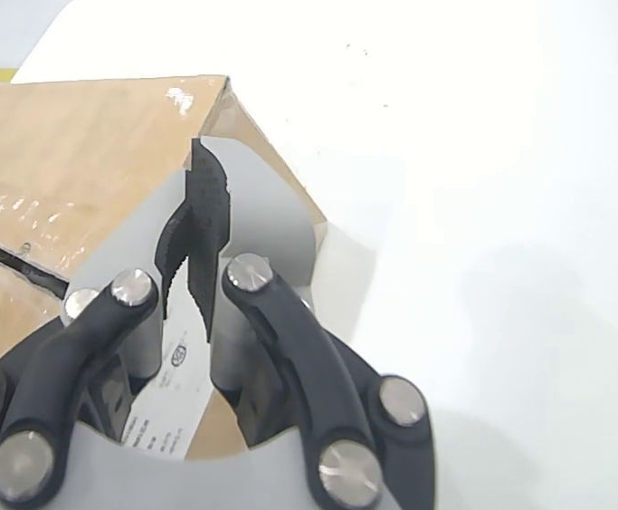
Depth to point (232, 58), please. [centimeters]
Answer:
44.1 cm.
Work out how far point (251, 331) is from the camera's viewpoint. [centimeters]
Answer:
8.5 cm.
Taking depth into account, what's the distance between point (403, 42) and point (251, 331), in centimeters?
Answer:
36.1 cm.
I'm wondering how far point (260, 420) is from point (377, 228). [centimeters]
Answer:
24.6 cm.
I'd like the distance from the camera to point (403, 42). [centimeters]
Answer:
37.3 cm.
Is it the case that point (377, 228) lies farther from the camera than point (260, 420)?
Answer:
Yes.
What's nearer the camera in this picture, point (525, 274) or point (246, 206)?
Answer:
Point (246, 206).
Distance between point (525, 274) and point (232, 58) please
[centimeters]
Answer:
33.9 cm.
